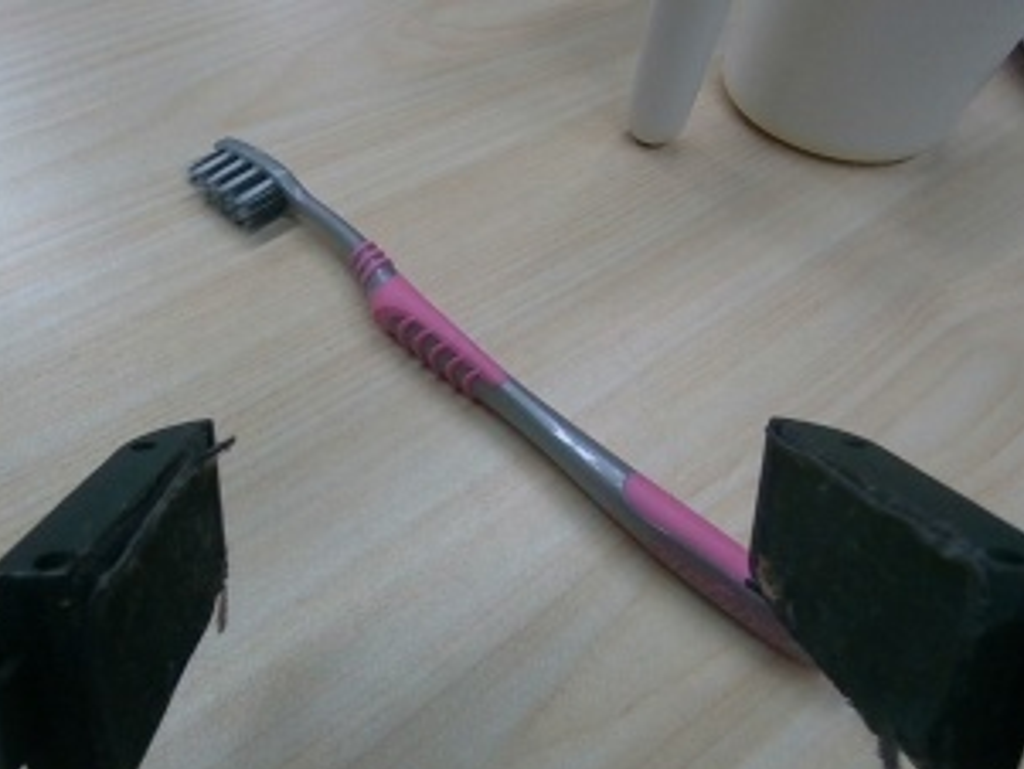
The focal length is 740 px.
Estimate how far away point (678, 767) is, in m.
0.117
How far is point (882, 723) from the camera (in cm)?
7.3
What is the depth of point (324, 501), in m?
0.142
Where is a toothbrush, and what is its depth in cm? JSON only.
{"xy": [243, 182], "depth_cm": 18.4}
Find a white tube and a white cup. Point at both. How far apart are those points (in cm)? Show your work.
White tube: pixel (668, 42), depth ≈ 19.0 cm
White cup: pixel (855, 76), depth ≈ 19.6 cm
Gap in the image plane ≈ 5.3 cm
Depth gap = 19.6 - 19.0 = 0.6 cm
Straight-line distance = √(gap in the image plane² + depth gap²) = √(5.3² + 0.6²) = 5.3 cm
